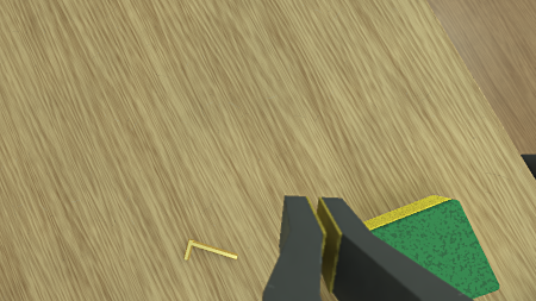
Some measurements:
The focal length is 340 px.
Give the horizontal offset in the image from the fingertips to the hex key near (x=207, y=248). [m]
It's 0.051 metres to the left.
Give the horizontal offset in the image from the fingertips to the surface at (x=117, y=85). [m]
It's 0.138 metres to the left.
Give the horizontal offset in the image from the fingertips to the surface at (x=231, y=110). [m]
It's 0.031 metres to the left.
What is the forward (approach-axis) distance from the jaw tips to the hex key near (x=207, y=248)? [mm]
Roughly 135 millimetres.
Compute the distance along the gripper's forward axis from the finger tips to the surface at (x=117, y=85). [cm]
Estimated 20.1 centimetres.
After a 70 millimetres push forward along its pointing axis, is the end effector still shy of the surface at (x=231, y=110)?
yes
